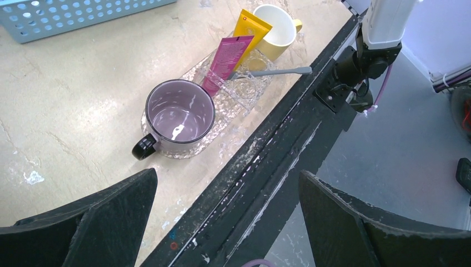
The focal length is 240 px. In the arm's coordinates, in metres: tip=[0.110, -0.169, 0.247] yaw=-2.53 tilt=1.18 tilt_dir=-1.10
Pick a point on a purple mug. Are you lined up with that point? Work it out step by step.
Purple mug: at (180, 111)
Where the gripper would land if it went straight down: (179, 197)
Offset right in the image ≈ -0.011 m
Offset up in the image ≈ 0.134 m
Image right, in the arm's axes = (cos(yaw), sin(yaw)) = (cos(-2.53), sin(-2.53)) = (-0.819, -0.574)
Image up, in the arm's axes = (-sin(yaw), cos(yaw)) = (0.574, -0.819)
Move = offset right × image right + offset up × image up = -0.011 × (-0.819, -0.574) + 0.134 × (0.574, -0.819) = (0.086, -0.103) m
Target = tip + move = (0.110, -0.169) + (0.086, -0.103) = (0.196, -0.272) m
Distance to move = √(0.086² + (-0.103)²) = 0.134 m
Lined up (within 0.02 m)? 0.134 ≥ 0.02, so no
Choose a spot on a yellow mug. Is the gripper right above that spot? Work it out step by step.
Yellow mug: at (283, 36)
Where the gripper would land if it went straight down: (179, 197)
Offset right in the image ≈ 0.146 m
Offset up in the image ≈ 0.274 m
Image right, in the arm's axes = (cos(yaw), sin(yaw)) = (cos(-2.53), sin(-2.53)) = (-0.819, -0.574)
Image up, in the arm's axes = (-sin(yaw), cos(yaw)) = (0.574, -0.819)
Move = offset right × image right + offset up × image up = 0.146 × (-0.819, -0.574) + 0.274 × (0.574, -0.819) = (0.038, -0.308) m
Target = tip + move = (0.110, -0.169) + (0.038, -0.308) = (0.148, -0.477) m
Distance to move = √(0.038² + (-0.308)²) = 0.310 m
Lined up (within 0.02 m)? 0.310 ≥ 0.02, so no
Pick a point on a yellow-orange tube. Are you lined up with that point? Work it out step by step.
Yellow-orange tube: at (250, 26)
Where the gripper would land if it went straight down: (179, 197)
Offset right in the image ≈ 0.059 m
Offset up in the image ≈ 0.219 m
Image right, in the arm's axes = (cos(yaw), sin(yaw)) = (cos(-2.53), sin(-2.53)) = (-0.819, -0.574)
Image up, in the arm's axes = (-sin(yaw), cos(yaw)) = (0.574, -0.819)
Move = offset right × image right + offset up × image up = 0.059 × (-0.819, -0.574) + 0.219 × (0.574, -0.819) = (0.077, -0.213) m
Target = tip + move = (0.110, -0.169) + (0.077, -0.213) = (0.187, -0.382) m
Distance to move = √(0.077² + (-0.213)²) = 0.226 m
Lined up (within 0.02 m)? 0.226 ≥ 0.02, so no
